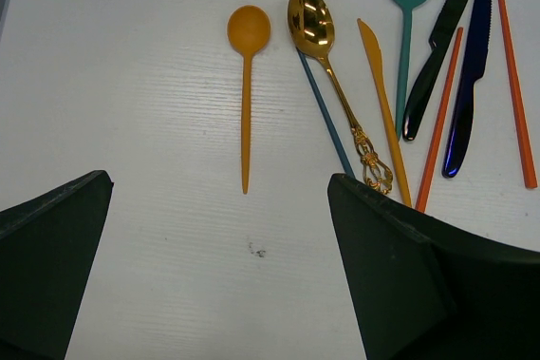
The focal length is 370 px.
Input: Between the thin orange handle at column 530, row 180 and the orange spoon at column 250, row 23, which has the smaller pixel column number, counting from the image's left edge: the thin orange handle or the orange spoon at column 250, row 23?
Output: the orange spoon
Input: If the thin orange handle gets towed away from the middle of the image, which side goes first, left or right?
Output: right
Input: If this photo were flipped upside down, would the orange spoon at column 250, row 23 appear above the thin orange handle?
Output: no
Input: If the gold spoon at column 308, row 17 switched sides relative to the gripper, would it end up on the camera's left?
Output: yes
